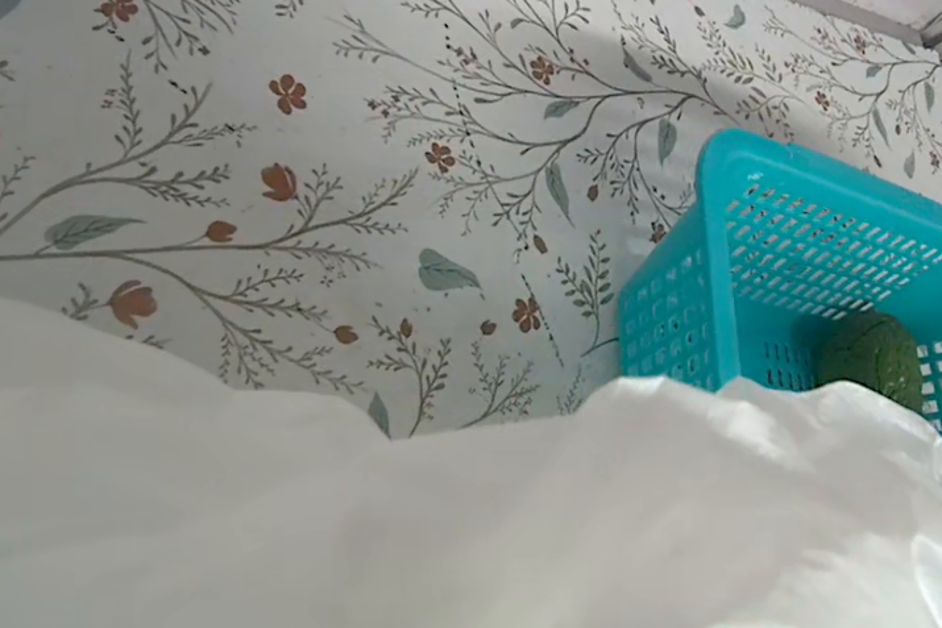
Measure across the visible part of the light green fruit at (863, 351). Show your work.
Real span ~ 5.6 cm
Opposite edges: (826, 341), (919, 368)
Span in the image = sqrt((919 - 826)**2 + (368 - 341)**2) = 97 px
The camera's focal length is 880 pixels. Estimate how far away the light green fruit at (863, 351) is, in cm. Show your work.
Depth = focal length * real span / span in the image = 880 * 5.6 / 97 = 50.8 cm
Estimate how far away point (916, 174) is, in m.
0.685
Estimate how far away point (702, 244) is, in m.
0.369
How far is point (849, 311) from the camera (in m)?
0.544
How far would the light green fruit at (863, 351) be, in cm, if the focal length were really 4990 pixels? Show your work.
Depth = focal length * real span / span in the image = 4990 * 5.6 / 97 = 288.1 cm
